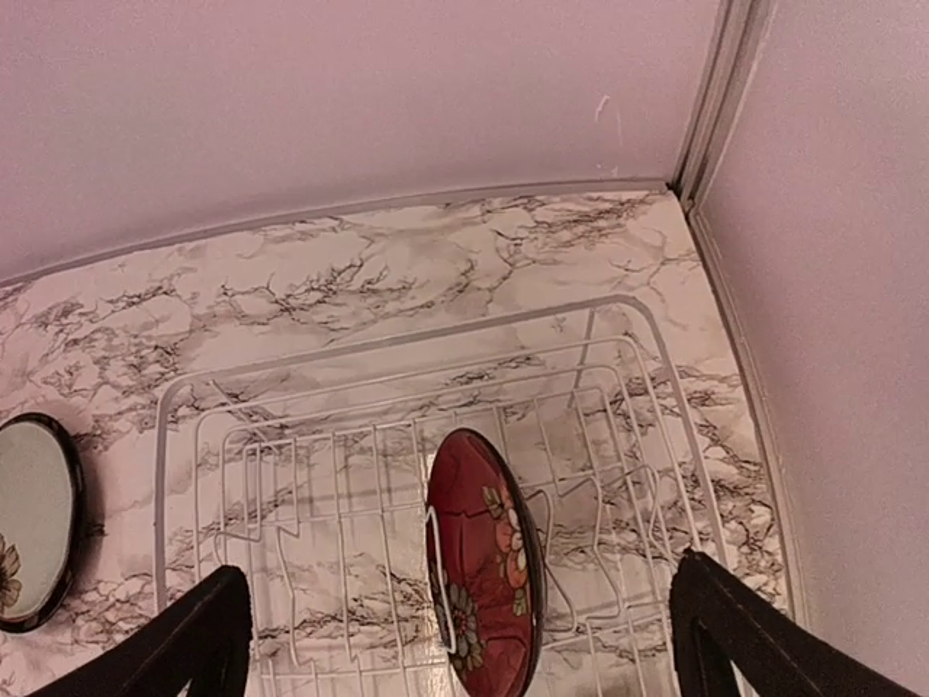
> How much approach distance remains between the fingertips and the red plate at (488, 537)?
I'd say 10.3 cm.
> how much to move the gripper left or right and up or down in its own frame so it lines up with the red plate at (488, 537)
You'd move 1.7 cm to the right and 9.5 cm down.
